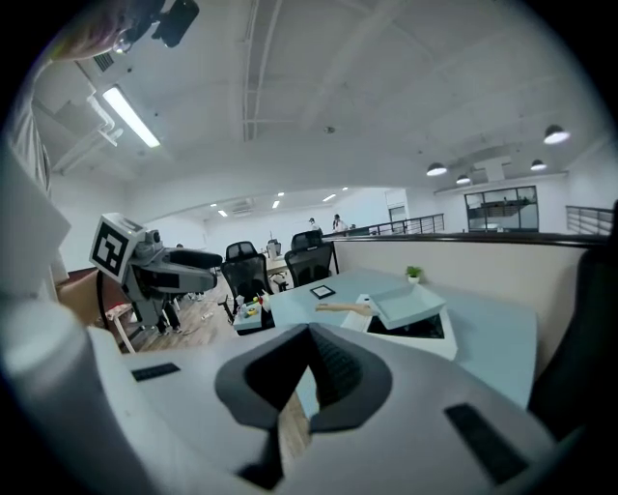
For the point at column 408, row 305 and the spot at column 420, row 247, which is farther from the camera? spot at column 420, row 247
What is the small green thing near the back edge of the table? A small potted plant
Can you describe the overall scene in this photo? A wide, fisheye view shows a bright indoor space with a white ceiling, hanging lamps and black office chairs. A pale blue-green table holds an open box and a few small items, and a robotic gripper with a black-and-white marker is at the left. A couple of people can be seen far in the background.
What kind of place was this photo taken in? It was taken indoors in a large, office-like room with white walls and ceiling.
